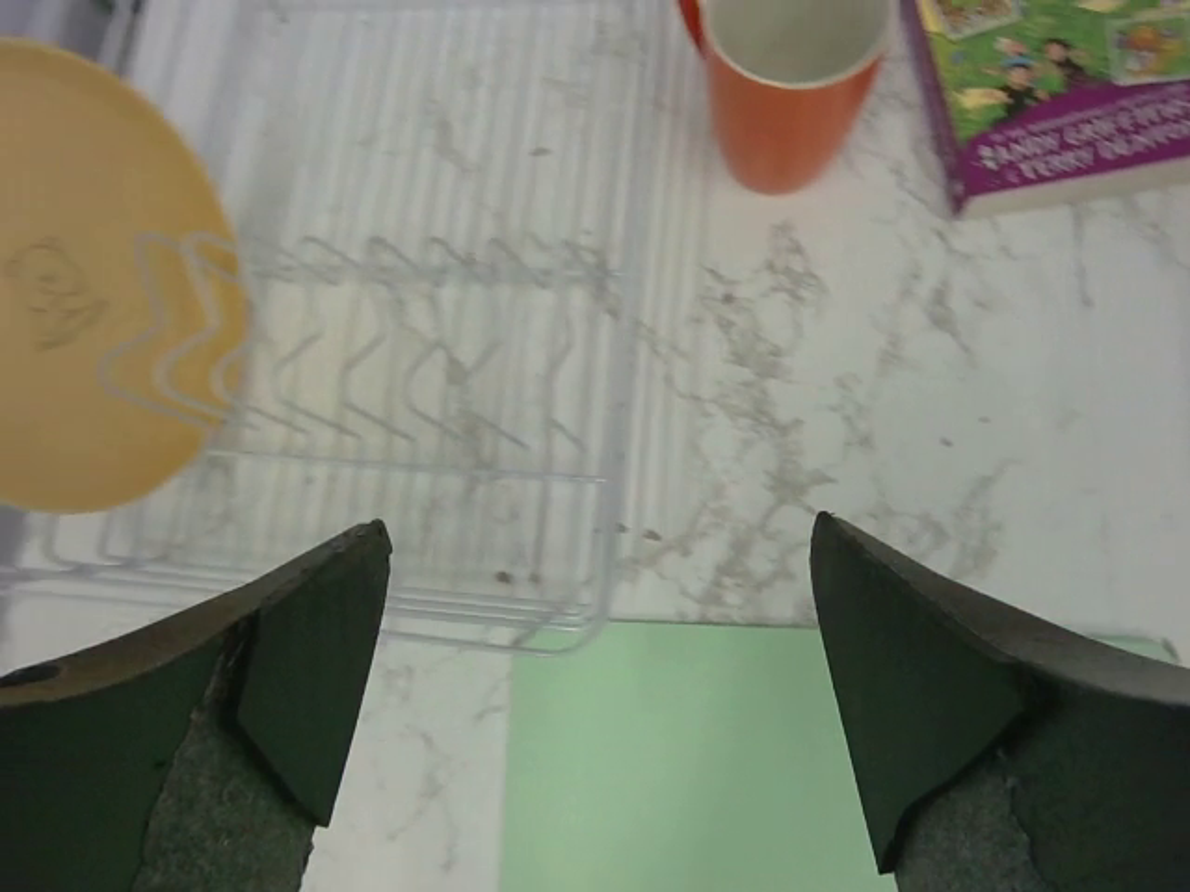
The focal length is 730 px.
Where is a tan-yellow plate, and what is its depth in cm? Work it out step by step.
Location: (93, 316)
Edge pixels: (125, 84), (125, 504)
Size in the image = 504 - 84 = 420 px
Real size ≈ 19.5 cm
Distance = focal length * real size / size in the image = 730 * 19.5 / 420 = 33.9 cm
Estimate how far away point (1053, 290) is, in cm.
37.5
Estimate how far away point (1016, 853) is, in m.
0.076
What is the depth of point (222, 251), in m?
0.399
